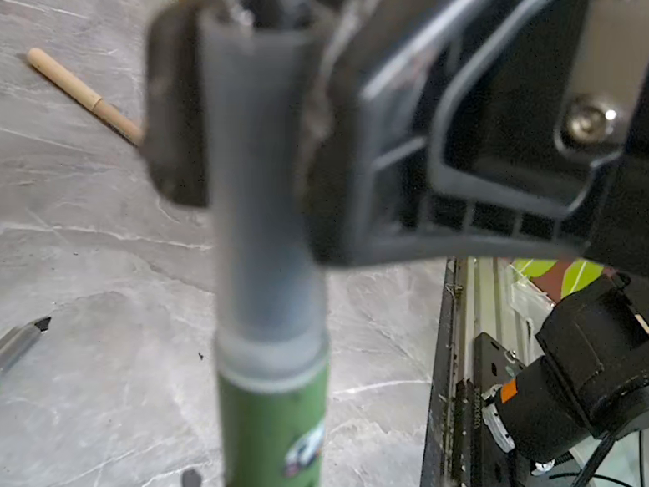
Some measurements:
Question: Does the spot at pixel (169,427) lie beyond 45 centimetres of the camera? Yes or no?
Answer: no

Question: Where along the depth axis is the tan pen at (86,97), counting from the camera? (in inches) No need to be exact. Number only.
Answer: 16

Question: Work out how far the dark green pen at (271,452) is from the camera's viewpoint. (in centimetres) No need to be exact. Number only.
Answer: 6

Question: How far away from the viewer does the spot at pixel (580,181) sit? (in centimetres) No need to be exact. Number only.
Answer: 9

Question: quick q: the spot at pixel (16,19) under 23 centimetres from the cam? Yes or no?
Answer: no

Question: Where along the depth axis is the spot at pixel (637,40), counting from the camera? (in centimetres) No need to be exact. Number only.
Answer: 8

